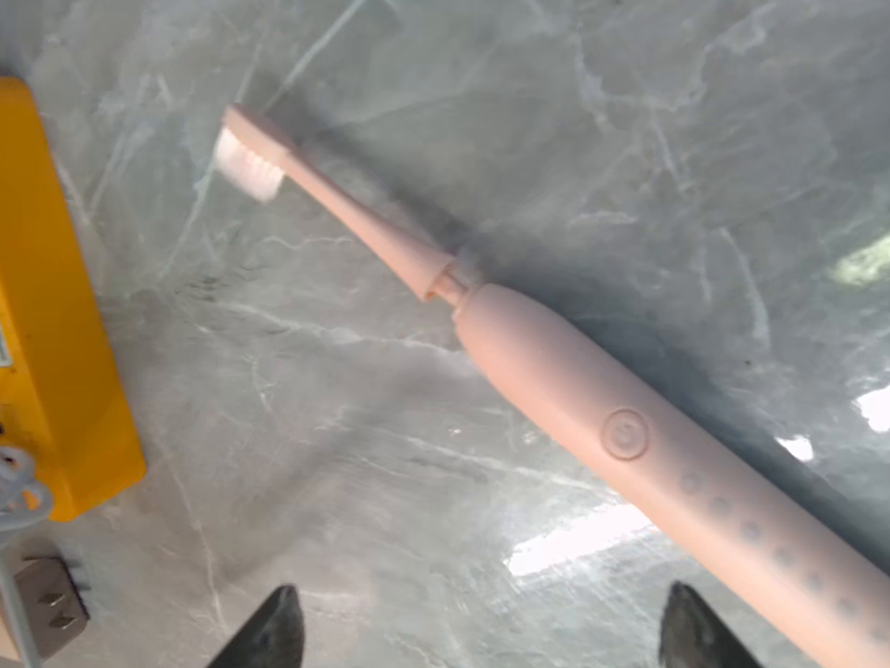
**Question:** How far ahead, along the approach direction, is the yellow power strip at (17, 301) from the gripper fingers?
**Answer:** 4.4 in

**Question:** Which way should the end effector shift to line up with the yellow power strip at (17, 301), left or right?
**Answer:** left

